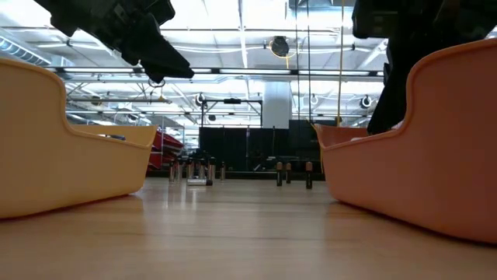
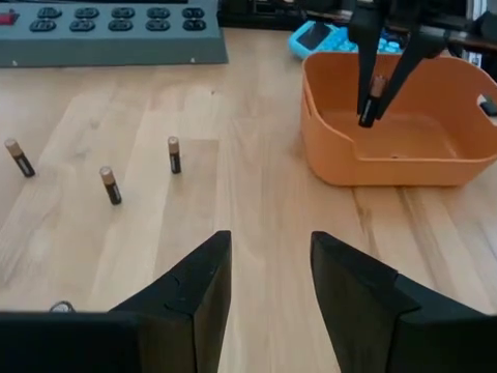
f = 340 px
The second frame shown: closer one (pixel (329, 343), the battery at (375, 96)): pixel (329, 343)
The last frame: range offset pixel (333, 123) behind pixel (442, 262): 11.3 centimeters
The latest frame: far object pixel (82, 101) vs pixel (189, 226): pixel (82, 101)
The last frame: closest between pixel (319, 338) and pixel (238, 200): pixel (319, 338)
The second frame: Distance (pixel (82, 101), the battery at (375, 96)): 34.0 centimeters
